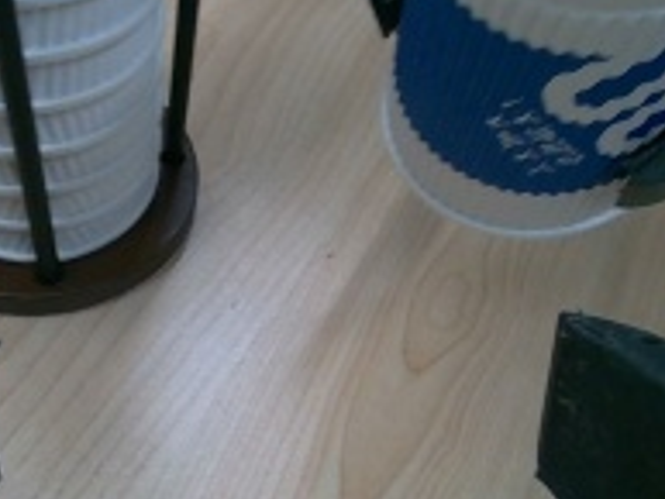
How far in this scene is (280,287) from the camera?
0.251m

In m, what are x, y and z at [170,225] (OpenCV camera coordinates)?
(-0.053, -0.008, 0.243)

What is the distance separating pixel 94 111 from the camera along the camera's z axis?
188 mm

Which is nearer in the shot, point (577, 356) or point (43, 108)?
point (577, 356)

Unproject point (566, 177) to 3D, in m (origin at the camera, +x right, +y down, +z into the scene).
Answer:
(0.052, -0.016, 0.185)

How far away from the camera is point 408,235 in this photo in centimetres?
27.7

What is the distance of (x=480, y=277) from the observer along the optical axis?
0.273 metres

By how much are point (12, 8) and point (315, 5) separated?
0.224 m

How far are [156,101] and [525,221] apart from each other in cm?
10.7

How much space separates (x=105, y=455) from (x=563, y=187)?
0.137 metres

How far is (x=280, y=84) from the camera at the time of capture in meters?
0.315

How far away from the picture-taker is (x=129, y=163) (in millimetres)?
215

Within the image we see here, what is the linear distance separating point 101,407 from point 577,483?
0.149 meters

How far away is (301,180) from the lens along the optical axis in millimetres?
283

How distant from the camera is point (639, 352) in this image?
0.292ft

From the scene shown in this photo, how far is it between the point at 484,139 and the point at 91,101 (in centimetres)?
9.4

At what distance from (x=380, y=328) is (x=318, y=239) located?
0.132 ft

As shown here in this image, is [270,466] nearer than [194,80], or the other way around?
[270,466]

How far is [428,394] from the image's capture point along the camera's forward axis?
0.237 meters

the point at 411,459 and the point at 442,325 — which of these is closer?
the point at 411,459

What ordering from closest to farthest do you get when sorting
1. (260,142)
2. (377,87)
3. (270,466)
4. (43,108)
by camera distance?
(43,108), (270,466), (260,142), (377,87)

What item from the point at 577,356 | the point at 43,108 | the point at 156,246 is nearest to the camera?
the point at 577,356

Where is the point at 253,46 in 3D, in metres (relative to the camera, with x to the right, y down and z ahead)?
(-0.035, -0.087, 0.327)
